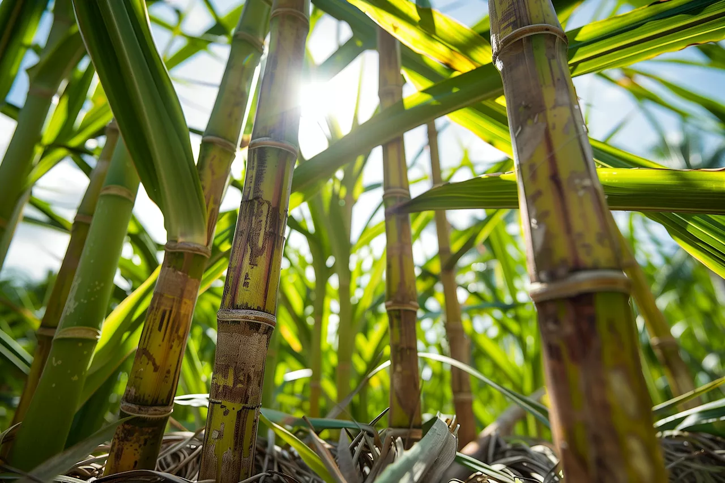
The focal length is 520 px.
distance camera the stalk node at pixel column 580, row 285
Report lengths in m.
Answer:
Looks like 0.221 m.
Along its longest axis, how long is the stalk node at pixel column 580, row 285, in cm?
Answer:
4.2 cm or so.
